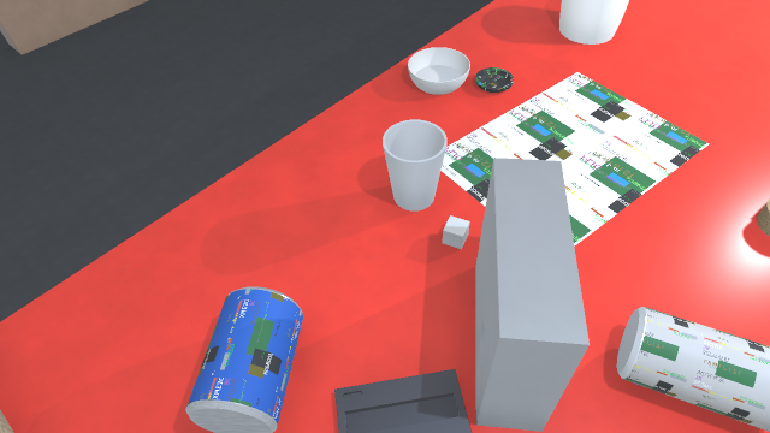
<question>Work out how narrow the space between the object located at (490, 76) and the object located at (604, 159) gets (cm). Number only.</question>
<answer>3.1</answer>
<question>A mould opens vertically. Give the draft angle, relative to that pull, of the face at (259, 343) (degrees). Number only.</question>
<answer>64</answer>
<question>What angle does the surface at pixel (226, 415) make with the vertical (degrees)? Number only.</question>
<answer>0</answer>
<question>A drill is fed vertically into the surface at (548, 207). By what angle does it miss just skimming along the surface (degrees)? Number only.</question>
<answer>90</answer>
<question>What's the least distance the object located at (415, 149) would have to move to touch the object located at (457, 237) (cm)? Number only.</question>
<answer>3.7</answer>
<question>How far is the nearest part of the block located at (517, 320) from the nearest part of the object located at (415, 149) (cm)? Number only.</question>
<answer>8.7</answer>
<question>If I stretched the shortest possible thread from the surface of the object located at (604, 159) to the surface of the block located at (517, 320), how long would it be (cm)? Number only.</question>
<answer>2.8</answer>
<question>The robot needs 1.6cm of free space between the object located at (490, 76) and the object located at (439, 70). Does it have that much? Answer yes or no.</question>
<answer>No.</answer>
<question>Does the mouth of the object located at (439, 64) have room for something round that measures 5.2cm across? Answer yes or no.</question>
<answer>Yes.</answer>
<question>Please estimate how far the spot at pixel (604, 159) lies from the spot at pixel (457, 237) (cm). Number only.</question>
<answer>24.0</answer>
